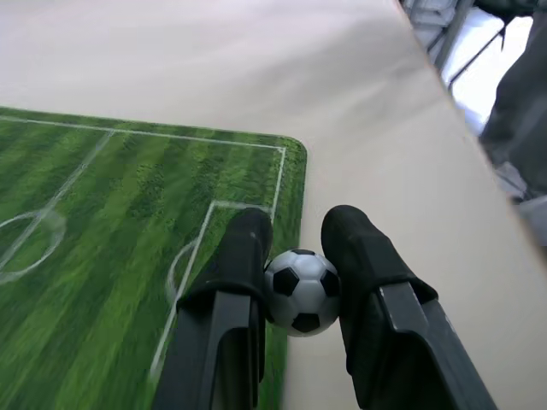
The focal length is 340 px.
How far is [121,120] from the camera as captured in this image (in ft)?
0.736

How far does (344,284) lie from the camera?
0.077m

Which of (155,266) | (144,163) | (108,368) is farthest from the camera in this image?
(144,163)

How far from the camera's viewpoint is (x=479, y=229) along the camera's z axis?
15.6 cm

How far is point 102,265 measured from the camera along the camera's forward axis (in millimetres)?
141

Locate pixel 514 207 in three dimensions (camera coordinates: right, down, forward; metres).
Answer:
(0.121, 0.000, 0.166)

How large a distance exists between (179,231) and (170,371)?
0.107m

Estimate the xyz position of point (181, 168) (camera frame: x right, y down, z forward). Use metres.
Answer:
(-0.051, -0.021, 0.187)

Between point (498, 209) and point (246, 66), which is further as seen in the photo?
point (246, 66)

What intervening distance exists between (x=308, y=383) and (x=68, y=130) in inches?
8.30

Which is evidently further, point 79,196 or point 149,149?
point 149,149

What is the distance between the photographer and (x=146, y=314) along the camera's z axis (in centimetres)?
12.4

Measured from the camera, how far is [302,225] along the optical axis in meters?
0.158

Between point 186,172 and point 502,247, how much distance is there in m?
0.157

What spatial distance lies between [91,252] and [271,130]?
0.126 metres

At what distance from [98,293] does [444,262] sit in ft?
0.464

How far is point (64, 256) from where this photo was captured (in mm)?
144

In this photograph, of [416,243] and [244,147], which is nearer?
[416,243]

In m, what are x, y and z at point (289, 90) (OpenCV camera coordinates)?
(0.012, -0.087, 0.254)

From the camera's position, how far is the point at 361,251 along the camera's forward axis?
0.237 ft

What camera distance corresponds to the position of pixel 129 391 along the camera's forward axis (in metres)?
0.106

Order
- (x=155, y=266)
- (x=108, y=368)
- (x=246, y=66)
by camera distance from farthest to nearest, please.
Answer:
(x=246, y=66) > (x=155, y=266) > (x=108, y=368)
